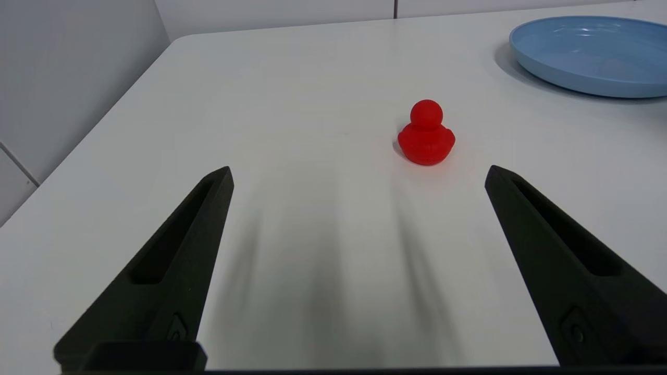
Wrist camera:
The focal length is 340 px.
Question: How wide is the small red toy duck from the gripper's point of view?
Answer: It measures about 40 millimetres.

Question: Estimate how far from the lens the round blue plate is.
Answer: It's 406 millimetres away.

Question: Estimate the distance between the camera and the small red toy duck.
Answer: I'd estimate 267 millimetres.

